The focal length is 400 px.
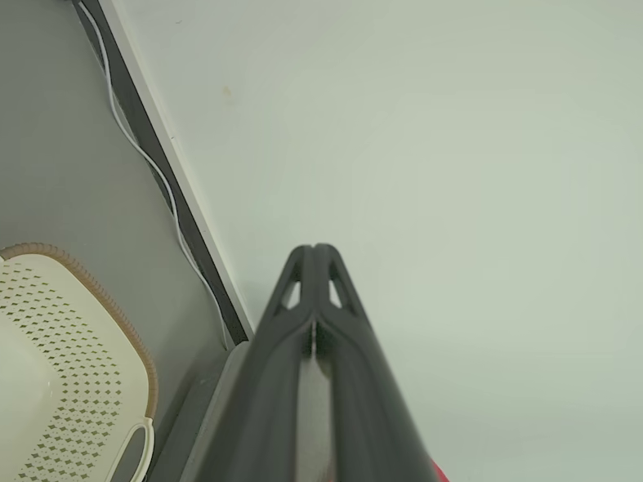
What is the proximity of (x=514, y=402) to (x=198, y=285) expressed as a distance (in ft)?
2.56

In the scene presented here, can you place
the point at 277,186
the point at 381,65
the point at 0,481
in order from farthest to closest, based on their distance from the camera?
the point at 277,186, the point at 381,65, the point at 0,481

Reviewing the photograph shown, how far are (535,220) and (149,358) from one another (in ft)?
2.02

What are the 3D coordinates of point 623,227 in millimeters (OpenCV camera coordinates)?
(481, -22, 646)

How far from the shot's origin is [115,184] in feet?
2.07

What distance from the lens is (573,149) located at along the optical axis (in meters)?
0.58

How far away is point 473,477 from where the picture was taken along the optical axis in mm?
1131

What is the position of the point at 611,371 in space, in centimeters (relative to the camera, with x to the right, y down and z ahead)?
(59.5, 26.8, 83.1)

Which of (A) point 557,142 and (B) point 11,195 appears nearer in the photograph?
(B) point 11,195

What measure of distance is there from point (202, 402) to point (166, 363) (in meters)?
0.13

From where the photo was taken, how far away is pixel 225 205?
74.0cm

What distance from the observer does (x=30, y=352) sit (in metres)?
0.45

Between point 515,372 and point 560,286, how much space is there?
0.26 meters

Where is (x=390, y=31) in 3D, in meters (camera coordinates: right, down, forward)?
(0.090, -0.276, 0.522)

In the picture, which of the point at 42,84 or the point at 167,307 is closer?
the point at 42,84

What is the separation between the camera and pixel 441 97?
22.28 inches

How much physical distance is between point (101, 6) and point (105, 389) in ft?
1.72

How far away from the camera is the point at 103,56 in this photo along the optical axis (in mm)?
570

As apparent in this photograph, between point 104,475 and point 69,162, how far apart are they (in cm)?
41.3

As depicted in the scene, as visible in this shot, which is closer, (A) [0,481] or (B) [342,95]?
(A) [0,481]

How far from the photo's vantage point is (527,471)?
106.1cm

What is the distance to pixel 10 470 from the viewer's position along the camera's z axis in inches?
15.72

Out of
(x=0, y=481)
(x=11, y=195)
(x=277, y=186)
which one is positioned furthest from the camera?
(x=277, y=186)
